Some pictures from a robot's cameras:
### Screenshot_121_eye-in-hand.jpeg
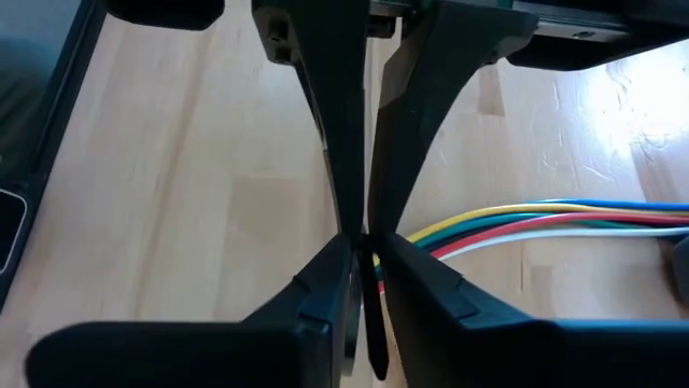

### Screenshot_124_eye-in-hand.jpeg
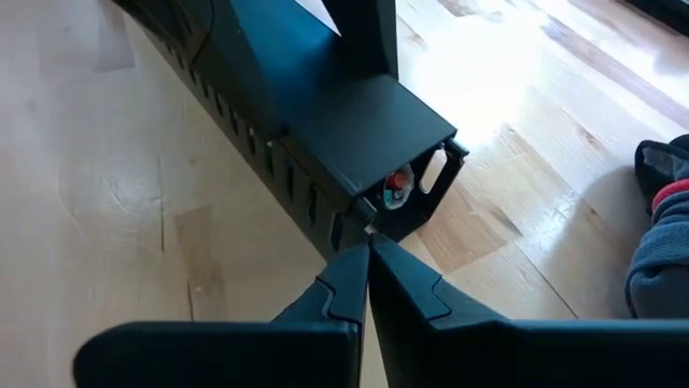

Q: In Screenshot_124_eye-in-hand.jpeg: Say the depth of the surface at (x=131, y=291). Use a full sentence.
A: The distance between the lens and the surface at (x=131, y=291) is 12.8 cm.
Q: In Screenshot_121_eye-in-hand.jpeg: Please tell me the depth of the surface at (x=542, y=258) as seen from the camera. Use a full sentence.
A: The distance from the camera to the surface at (x=542, y=258) is 21.2 cm.
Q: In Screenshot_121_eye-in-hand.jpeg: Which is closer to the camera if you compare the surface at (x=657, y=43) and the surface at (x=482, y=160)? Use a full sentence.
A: Of the surface at (x=657, y=43) and the surface at (x=482, y=160), nearest the camera position is the surface at (x=657, y=43).
